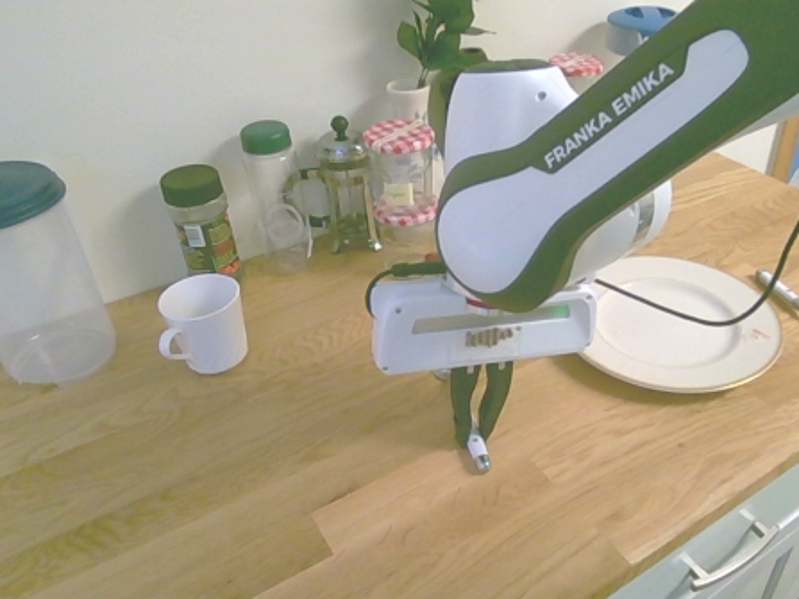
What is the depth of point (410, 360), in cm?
59.3
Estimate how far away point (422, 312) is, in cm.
57.2
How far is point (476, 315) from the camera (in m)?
0.592
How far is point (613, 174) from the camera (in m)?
0.355
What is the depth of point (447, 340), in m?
0.593
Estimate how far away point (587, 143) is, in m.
0.357
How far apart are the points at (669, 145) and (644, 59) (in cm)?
4.2
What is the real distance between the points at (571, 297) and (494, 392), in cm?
11.8
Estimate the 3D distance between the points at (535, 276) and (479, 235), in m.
0.040
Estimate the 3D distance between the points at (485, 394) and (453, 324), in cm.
9.4
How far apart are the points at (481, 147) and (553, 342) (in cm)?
20.3
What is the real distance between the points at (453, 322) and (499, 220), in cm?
20.6
